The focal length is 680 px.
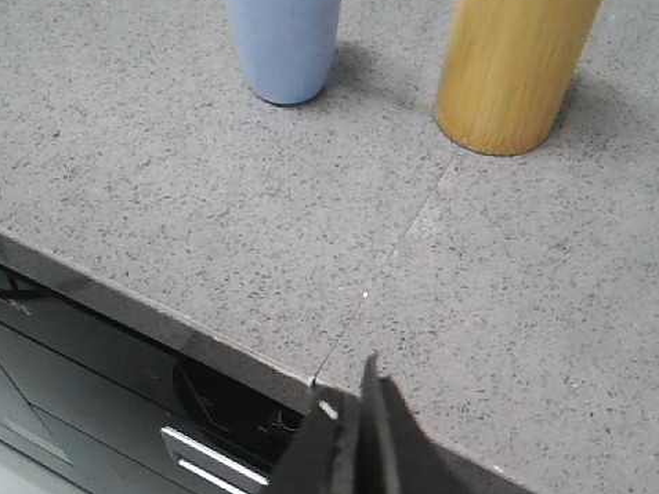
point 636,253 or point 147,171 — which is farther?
point 147,171

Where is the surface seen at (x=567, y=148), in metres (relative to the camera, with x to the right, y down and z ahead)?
(0.158, -0.066, 0.450)

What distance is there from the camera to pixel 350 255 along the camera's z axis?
38.9 cm

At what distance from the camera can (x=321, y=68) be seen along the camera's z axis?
17.80 inches

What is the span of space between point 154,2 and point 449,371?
382 millimetres

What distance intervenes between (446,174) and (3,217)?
0.874 feet

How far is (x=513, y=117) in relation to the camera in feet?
1.370

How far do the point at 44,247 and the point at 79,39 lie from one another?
0.198 m

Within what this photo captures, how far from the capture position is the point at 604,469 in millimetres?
313

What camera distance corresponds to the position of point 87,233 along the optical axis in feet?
1.294

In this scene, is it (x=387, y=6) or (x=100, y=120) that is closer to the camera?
(x=100, y=120)

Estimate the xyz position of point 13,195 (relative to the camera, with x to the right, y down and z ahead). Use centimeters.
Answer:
(-18.7, -3.1, 41.1)

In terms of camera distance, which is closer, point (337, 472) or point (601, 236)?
point (337, 472)

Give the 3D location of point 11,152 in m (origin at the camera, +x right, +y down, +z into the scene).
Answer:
(-0.199, -0.059, 0.434)

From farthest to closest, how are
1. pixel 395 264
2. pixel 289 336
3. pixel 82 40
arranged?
pixel 82 40 > pixel 395 264 > pixel 289 336

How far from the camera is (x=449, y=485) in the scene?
0.265ft

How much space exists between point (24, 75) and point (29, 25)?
60 mm

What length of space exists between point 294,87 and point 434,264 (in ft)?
0.515

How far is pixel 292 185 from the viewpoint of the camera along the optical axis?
1.388 feet

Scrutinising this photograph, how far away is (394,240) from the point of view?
15.64 inches

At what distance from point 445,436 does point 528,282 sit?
0.107 meters

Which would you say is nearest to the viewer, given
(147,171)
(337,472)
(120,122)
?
(337,472)

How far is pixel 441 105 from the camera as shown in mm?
450
